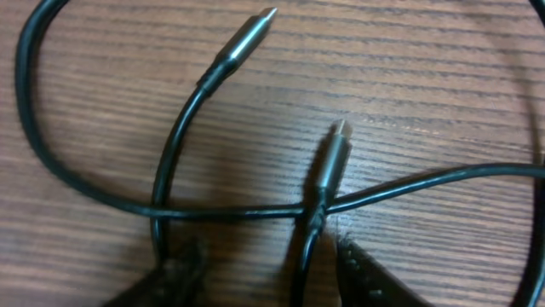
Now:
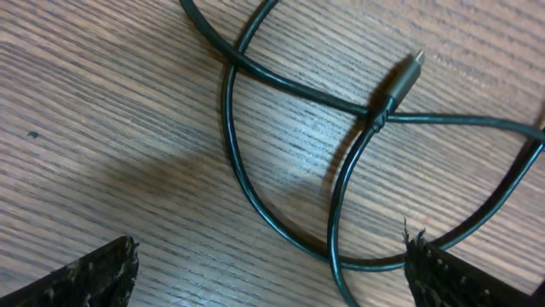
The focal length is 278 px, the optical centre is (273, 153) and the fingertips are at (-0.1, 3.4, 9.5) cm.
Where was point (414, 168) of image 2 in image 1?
[393, 259]
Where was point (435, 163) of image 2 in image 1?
[417, 243]
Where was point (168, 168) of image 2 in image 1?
out of view
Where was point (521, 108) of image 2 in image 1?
[494, 144]
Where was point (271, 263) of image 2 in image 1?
out of view
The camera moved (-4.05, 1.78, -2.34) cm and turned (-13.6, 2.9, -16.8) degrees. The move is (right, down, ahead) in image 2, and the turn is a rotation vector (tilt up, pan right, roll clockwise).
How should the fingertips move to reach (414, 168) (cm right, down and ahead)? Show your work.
Same point in image 1: (393, 259)
Lens distortion: small
With the camera's turn undone = (393, 259) rotated by (13.6, -2.9, 16.8) degrees = (346, 213)
Disparity in x = 346 - 414 = -68 px
Pixels from centre = 346 - 273 = 73 px
Depth = (focal length · move right - pixels from centre · move ahead) / disparity = (278 · (-4.05) - 73 · (-2.34)) / (-68) = (-1125.9 - (-170.82)) / (-68) = -955.08 / (-68) = 14.0 cm
Right of the camera = (x - centre x) · depth / focal length = (414 - 273) · 14.0 / 278 = 7.1 cm
Down from the camera = (y - centre y) · depth / focal length = (168 - 153) · 14.0 / 278 = 0.8 cm
Offset = (right, down, depth) - fingertips = (7.1, 0.8, 14.0) - (-0.1, 3.4, 9.5) = (7.2, -2.6, 4.5) cm
Between the fingers? no
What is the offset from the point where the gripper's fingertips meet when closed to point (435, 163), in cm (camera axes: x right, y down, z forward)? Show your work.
Same point in image 1: (417, 243)
Lens distortion: small
With the camera's turn undone = (417, 243) rotated by (13.6, -2.9, 16.8) degrees = (372, 206)
Disparity in x = 372 - 435 = -63 px
Pixels from centre = 372 - 273 = 99 px
Depth = (focal length · move right - pixels from centre · move ahead) / disparity = (278 · (-4.05) - 99 · (-2.34)) / (-63) = (-1125.9 - (-231.66)) / (-63) = -894.24 / (-63) = 14.2 cm
Right of the camera = (x - centre x) · depth / focal length = (435 - 273) · 14.2 / 278 = 8.3 cm
Down from the camera = (y - centre y) · depth / focal length = (163 - 153) · 14.2 / 278 = 0.5 cm
Offset = (right, down, depth) - fingertips = (8.3, 0.5, 14.2) - (-0.1, 3.4, 9.5) = (8.4, -2.9, 4.7) cm
Between the fingers? no
